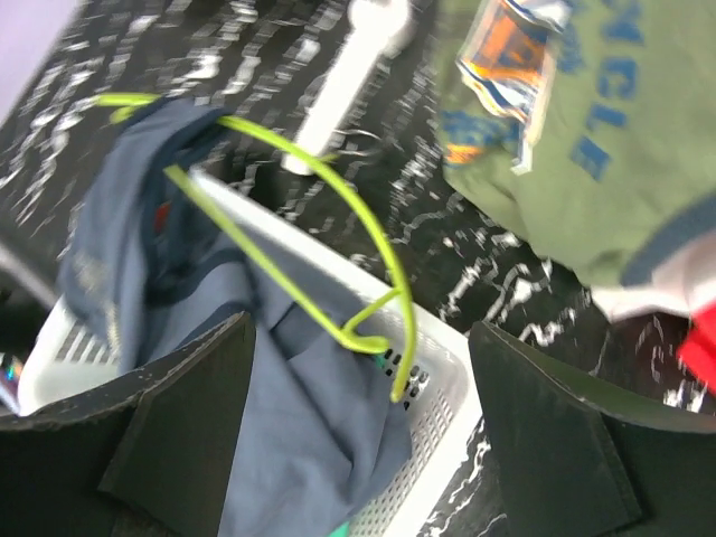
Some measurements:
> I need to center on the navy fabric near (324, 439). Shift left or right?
Left.
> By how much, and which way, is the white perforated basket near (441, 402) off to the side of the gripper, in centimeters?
Right: 6.4 centimeters.
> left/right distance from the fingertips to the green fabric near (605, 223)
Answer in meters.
Right: 0.136 meters.
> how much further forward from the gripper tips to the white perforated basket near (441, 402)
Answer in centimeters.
Approx. 6.2 centimeters.
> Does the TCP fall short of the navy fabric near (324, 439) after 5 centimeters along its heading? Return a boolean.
False
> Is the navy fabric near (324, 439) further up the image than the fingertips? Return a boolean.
False.
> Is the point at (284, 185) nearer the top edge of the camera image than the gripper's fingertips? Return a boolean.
True.
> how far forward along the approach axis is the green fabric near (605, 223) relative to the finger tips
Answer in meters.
Approx. 0.093 meters.
